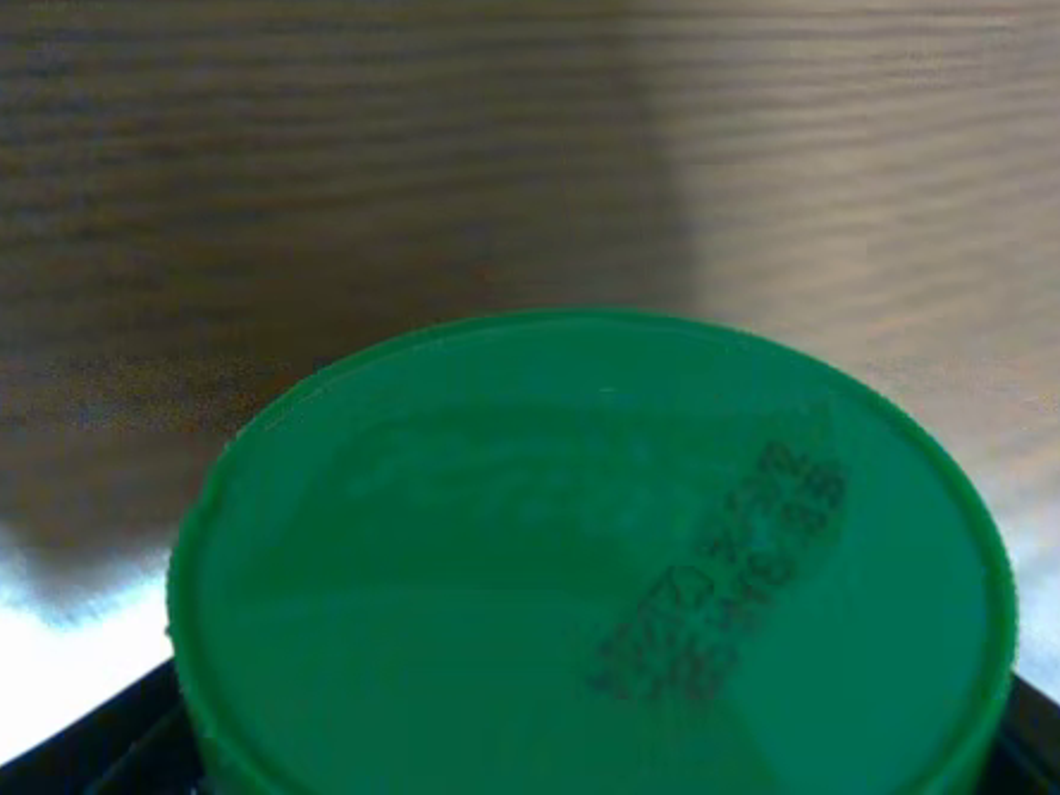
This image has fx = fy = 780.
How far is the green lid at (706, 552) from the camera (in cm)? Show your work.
Physical size ≈ 7.3 cm
Opposite edges: (175, 552), (1003, 552)
Size in pixels = 1003 - 175 = 828 px
Depth = focal length · physical size / size in pixels = 780 · 7.3 / 828 = 6.9 cm
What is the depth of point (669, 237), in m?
0.126
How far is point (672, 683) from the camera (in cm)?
6.0
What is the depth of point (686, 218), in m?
0.127
